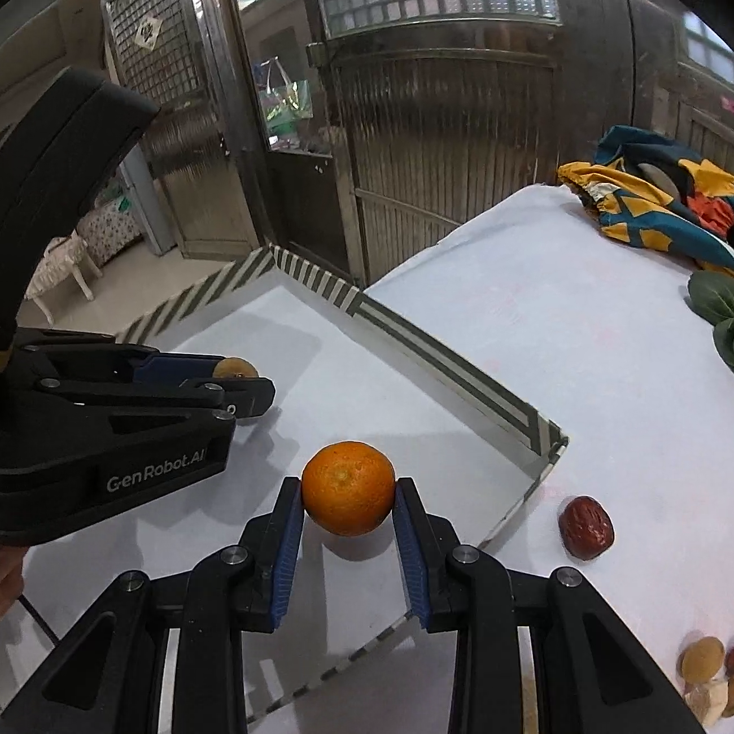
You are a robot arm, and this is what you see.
estimated width of the orange (centimetres) = 3.2
distance between the red date located at (586, 528) and the orange located at (349, 489) (centimetres) = 9.8
